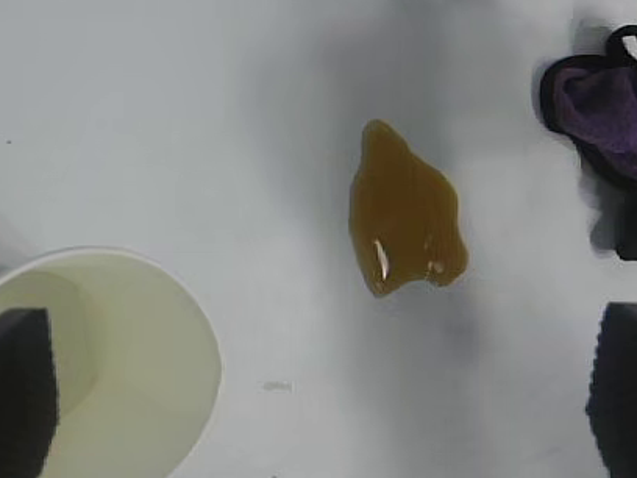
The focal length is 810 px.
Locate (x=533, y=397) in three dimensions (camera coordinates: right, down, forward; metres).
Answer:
(0.102, 0.075, 0.391)

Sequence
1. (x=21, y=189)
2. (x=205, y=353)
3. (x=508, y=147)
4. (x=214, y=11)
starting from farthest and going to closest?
1. (x=508, y=147)
2. (x=214, y=11)
3. (x=21, y=189)
4. (x=205, y=353)

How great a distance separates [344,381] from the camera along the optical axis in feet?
1.104

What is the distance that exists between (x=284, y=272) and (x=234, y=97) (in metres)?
0.072

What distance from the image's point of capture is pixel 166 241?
296 mm

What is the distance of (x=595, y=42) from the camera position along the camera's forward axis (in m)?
0.412

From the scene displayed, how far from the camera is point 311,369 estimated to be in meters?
0.329

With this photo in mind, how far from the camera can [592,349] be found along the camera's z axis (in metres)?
0.412

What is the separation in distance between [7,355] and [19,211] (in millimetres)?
173

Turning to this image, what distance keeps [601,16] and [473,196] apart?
0.130 metres

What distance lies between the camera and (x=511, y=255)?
385mm

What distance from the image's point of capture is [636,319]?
0.112m

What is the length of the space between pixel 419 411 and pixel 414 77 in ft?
0.482

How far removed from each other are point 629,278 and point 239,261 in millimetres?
225

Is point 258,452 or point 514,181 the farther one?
point 514,181

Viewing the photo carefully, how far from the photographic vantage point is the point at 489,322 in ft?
1.239

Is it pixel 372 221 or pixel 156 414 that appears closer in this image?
pixel 156 414

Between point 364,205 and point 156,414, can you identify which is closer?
point 156,414

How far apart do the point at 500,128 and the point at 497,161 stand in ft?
0.053

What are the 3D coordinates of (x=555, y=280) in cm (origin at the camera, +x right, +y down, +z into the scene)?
(11.7, 2.0, 39.9)

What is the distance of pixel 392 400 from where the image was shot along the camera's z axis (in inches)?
13.75

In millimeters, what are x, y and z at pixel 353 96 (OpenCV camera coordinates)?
(15, -61, 340)

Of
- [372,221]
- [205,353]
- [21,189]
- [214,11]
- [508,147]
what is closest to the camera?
[205,353]
